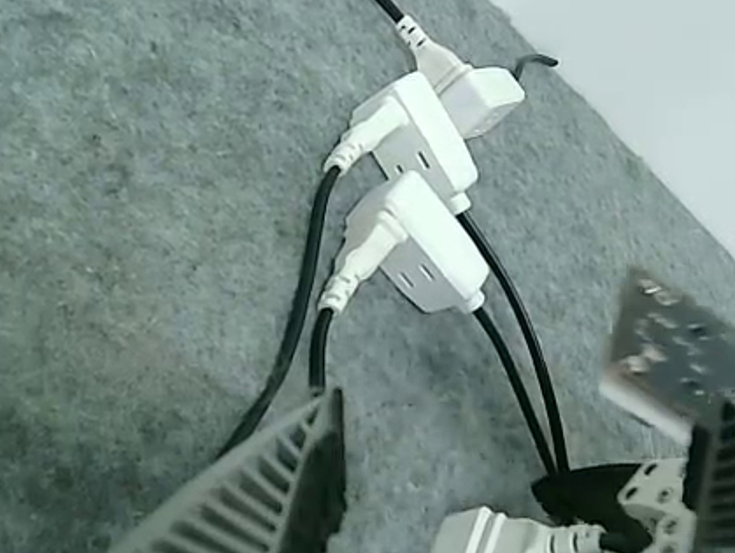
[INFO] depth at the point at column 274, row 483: 10.3 centimetres
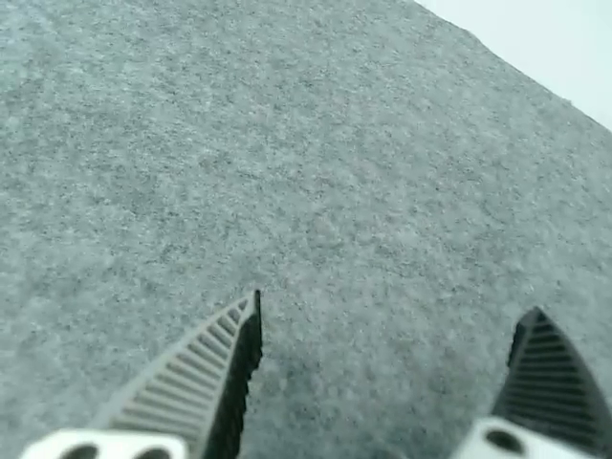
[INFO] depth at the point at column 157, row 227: 19.2 centimetres
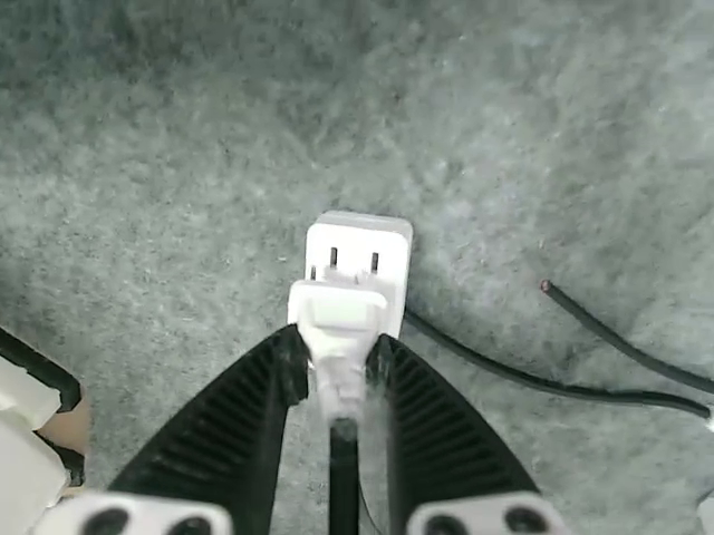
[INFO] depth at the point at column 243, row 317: 18.2 centimetres
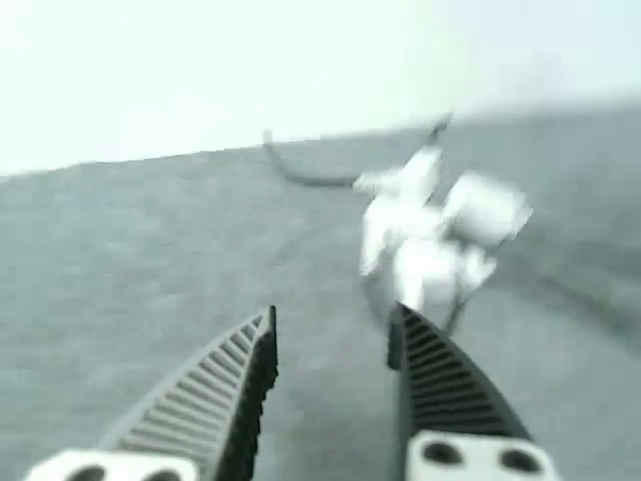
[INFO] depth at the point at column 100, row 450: 7.3 centimetres
